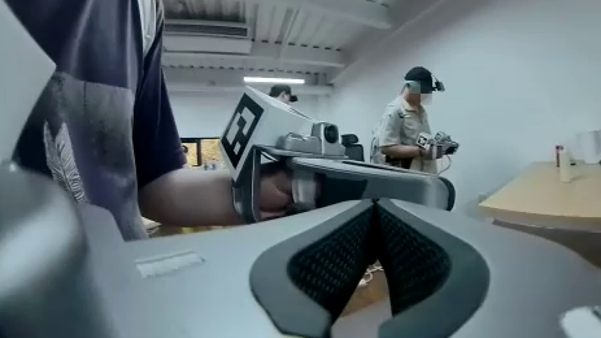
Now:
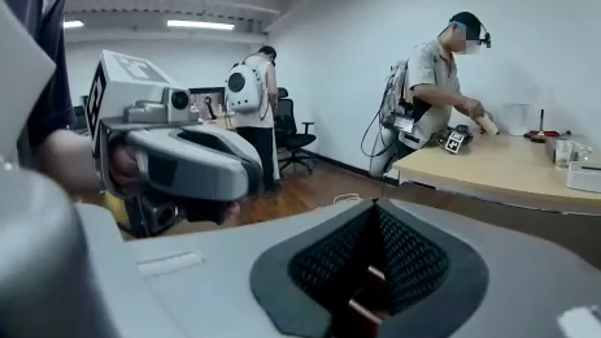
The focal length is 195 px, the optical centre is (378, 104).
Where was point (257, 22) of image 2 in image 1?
[323, 75]
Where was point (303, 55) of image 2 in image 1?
[368, 102]
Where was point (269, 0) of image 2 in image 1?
[333, 55]
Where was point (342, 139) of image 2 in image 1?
hidden
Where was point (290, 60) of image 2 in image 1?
[357, 108]
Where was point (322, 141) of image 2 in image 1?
hidden
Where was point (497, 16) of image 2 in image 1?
[554, 45]
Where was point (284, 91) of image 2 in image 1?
[355, 137]
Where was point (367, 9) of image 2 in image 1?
[427, 56]
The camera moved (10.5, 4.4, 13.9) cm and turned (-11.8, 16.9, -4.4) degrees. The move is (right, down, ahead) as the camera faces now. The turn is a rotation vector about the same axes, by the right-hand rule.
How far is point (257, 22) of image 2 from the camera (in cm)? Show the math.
Same point in image 1: (323, 75)
Lens distortion: too large to triangulate
Estimated depth: about 439.7 cm
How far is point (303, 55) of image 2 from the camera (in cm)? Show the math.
Same point in image 1: (368, 102)
Lens distortion: small
Corrected for the turn = (368, 102) rotated by (11.8, -16.9, 4.4) degrees = (308, 56)
Disparity in x = 308 - 303 = 5 px, too small to triangulate
Estimated depth: about 319.3 cm
